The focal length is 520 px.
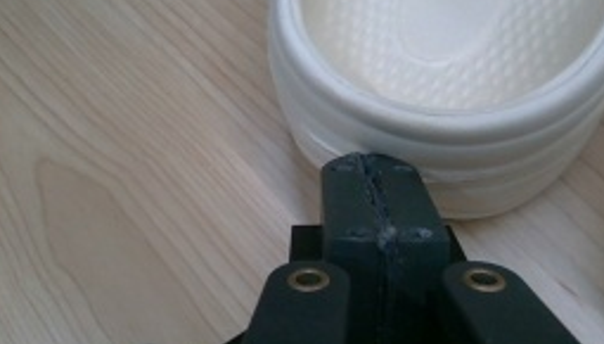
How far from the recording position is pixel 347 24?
0.398 ft

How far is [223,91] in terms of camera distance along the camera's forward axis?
0.524ft

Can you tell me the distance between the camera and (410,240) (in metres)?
0.078

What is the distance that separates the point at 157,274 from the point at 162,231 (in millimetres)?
12

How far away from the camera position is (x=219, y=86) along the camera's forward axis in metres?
0.161

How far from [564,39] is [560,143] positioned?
24 mm

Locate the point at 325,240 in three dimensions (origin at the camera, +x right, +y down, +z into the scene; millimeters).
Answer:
(4, 11, 81)

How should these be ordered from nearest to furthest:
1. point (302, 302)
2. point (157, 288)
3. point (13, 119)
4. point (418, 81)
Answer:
point (302, 302) < point (418, 81) < point (157, 288) < point (13, 119)

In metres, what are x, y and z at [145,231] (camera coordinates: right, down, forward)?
(-0.043, 0.016, 0.144)

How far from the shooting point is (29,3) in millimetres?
184

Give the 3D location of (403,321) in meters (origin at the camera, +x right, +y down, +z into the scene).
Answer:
(0.016, 0.023, 0.080)

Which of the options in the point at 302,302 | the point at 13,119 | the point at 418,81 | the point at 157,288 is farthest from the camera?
the point at 13,119

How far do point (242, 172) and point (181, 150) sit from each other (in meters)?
0.020

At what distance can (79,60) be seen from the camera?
0.561 ft

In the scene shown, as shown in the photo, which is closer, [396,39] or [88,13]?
[396,39]

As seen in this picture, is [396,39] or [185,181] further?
[185,181]

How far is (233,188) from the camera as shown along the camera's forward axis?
14.6 cm

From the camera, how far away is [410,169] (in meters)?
0.097

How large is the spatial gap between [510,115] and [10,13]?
0.174 m

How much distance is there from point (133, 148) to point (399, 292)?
10.3cm

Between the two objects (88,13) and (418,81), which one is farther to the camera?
(88,13)

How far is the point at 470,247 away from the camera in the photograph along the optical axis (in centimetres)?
12.6

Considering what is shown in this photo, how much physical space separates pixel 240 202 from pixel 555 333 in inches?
3.80
